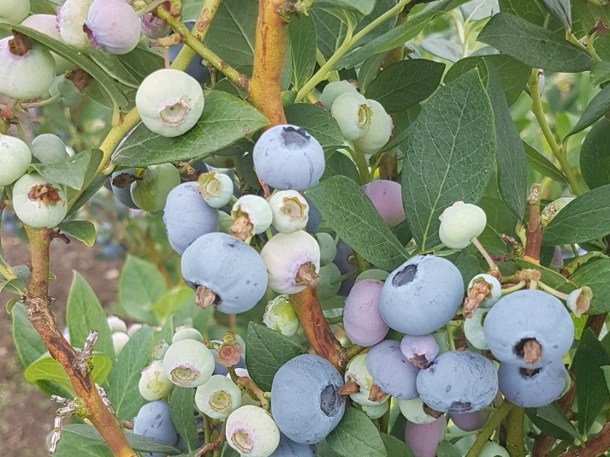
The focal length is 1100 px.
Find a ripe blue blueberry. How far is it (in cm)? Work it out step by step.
Location: (529, 329)
Endpoints: (482, 330), (574, 328)
Size in pixels = √((574 - 482)² + (330 - 328)²) = 92 px
Real size ≈ 1.5 cm
Distance from the camera = focal length × real size / size in pixels = 1100 × 1.5 / 92 = 17.9 cm
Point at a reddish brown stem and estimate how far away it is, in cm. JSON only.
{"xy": [100, 403], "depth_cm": 21.4}
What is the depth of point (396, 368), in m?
0.194
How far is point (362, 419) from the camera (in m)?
0.207
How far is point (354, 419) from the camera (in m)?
0.208
